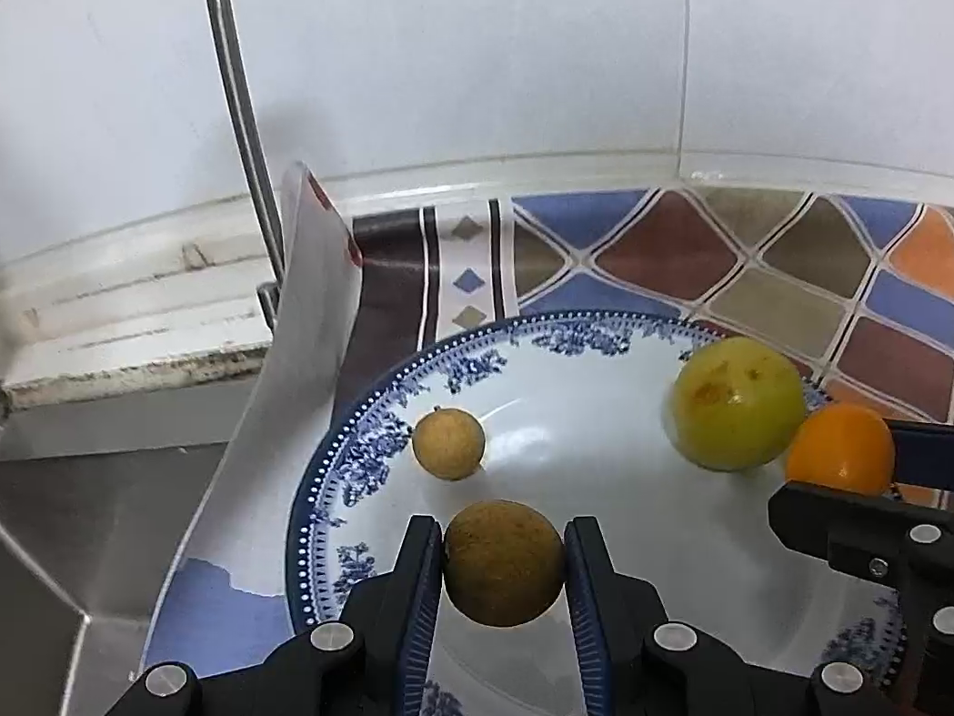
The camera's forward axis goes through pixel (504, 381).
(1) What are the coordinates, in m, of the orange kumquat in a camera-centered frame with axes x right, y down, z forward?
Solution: [0.089, 0.015, 0.126]
